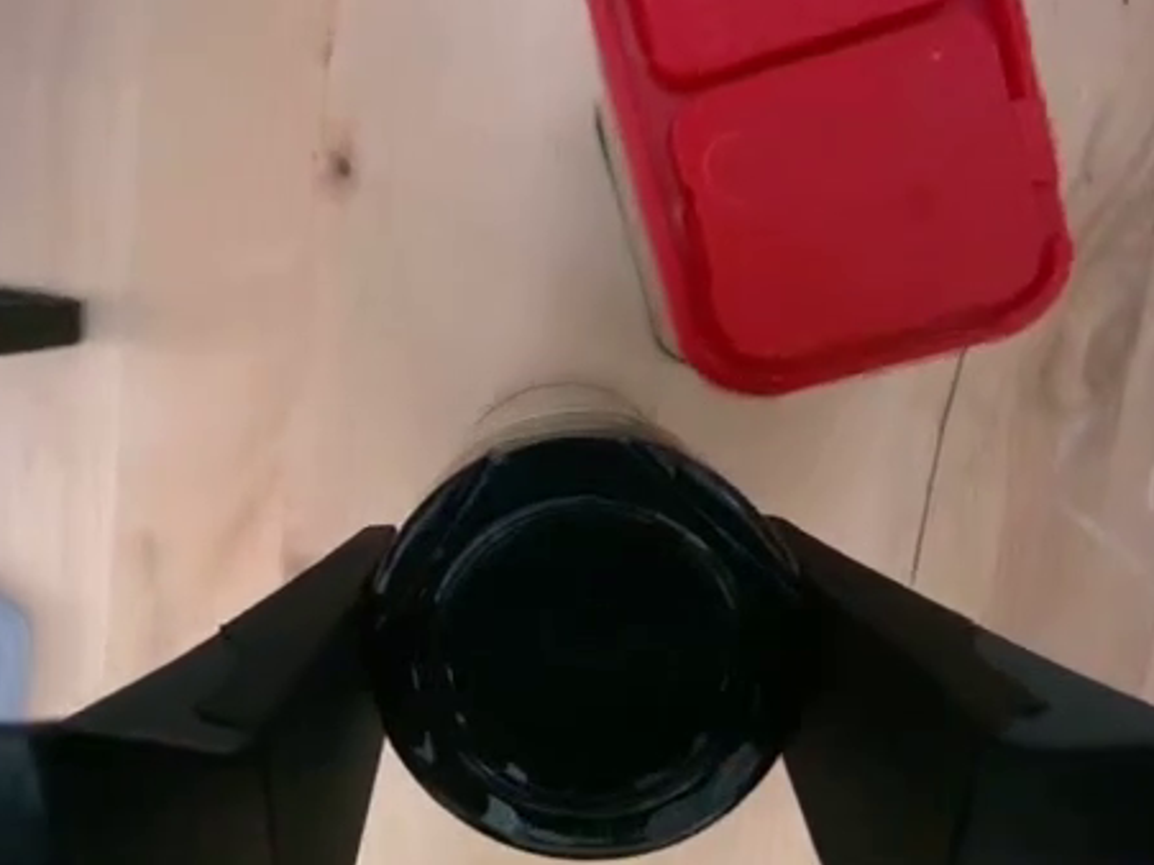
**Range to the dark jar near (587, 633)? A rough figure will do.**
8cm.

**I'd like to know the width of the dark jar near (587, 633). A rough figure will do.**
4cm.

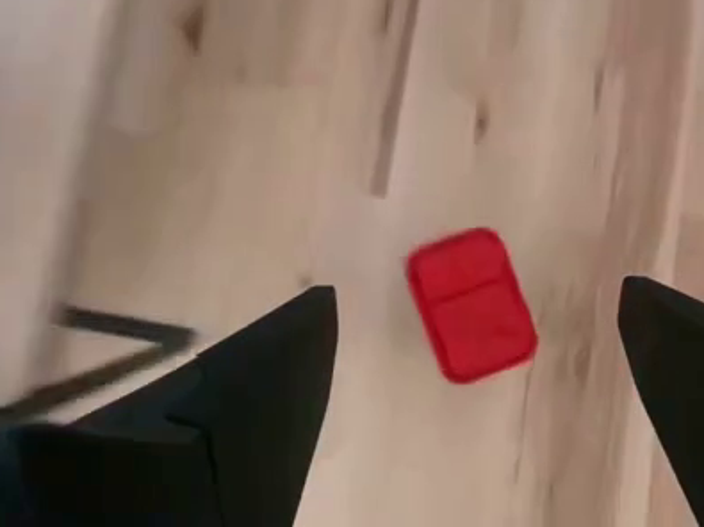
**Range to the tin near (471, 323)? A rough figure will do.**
26cm.

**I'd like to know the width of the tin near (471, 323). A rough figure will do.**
5cm.

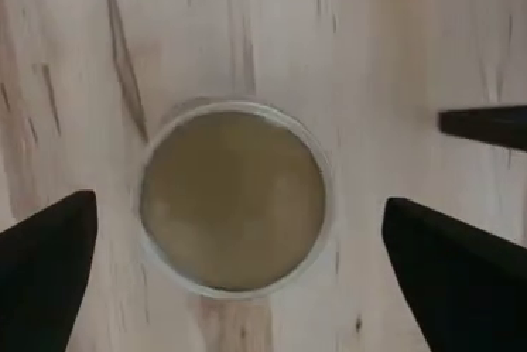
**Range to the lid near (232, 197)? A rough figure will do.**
13cm.

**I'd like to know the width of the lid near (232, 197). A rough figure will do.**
6cm.

